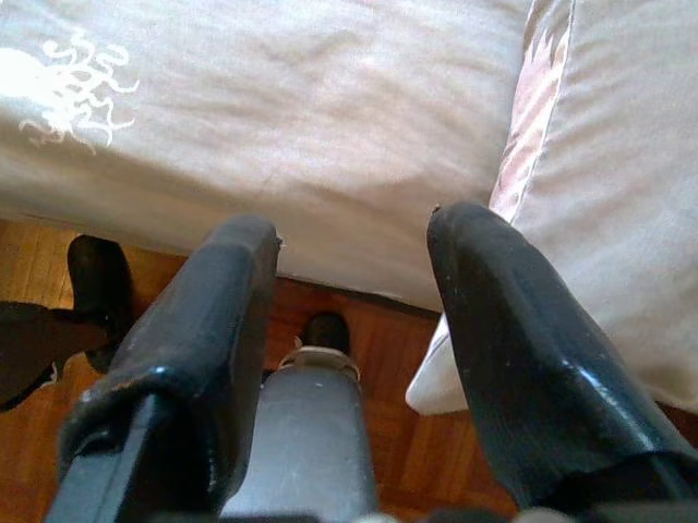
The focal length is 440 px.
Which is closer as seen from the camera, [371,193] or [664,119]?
[664,119]

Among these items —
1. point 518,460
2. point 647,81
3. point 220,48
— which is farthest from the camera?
point 220,48

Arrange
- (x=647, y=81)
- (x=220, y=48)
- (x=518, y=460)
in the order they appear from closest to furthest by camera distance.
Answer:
(x=518, y=460), (x=647, y=81), (x=220, y=48)

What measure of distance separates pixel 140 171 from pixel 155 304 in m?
0.192

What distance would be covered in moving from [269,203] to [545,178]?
0.426ft

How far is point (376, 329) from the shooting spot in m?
0.701

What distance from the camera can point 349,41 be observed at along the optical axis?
0.688ft

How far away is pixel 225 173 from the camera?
0.227 metres

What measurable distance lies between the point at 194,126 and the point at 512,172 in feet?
0.509

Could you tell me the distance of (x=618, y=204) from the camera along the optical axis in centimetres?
17.8

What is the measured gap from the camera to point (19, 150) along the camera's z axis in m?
0.239

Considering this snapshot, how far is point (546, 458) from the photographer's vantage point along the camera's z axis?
0.059m

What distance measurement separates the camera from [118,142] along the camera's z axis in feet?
0.738

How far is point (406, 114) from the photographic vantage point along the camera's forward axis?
0.702ft

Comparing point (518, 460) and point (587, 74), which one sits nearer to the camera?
point (518, 460)

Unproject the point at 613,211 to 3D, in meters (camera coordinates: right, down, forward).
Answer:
(0.111, -0.019, 0.178)

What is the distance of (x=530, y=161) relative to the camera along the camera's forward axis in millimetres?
186

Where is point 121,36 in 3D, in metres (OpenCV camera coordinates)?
(-0.108, -0.107, 0.211)

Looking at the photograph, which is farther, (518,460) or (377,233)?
(377,233)

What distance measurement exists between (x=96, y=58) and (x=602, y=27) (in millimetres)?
230

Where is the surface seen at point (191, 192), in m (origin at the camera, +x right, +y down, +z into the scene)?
(-0.082, -0.035, 0.233)

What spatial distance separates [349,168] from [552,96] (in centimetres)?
9.7

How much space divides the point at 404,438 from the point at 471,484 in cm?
14.0
